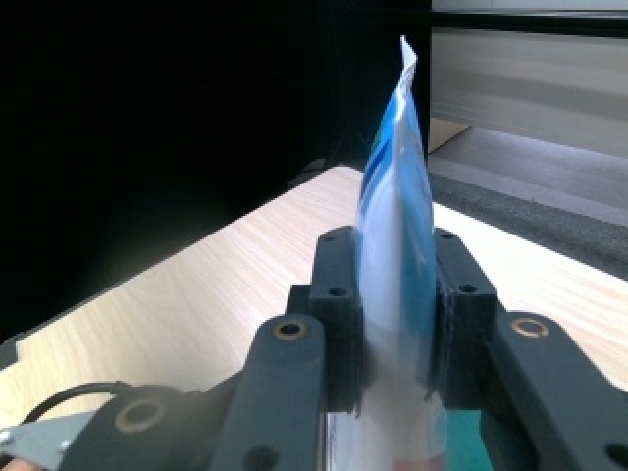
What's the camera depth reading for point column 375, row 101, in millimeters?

1477

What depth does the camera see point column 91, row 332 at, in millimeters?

528

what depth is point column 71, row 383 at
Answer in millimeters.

468

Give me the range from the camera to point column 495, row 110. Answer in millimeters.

1551

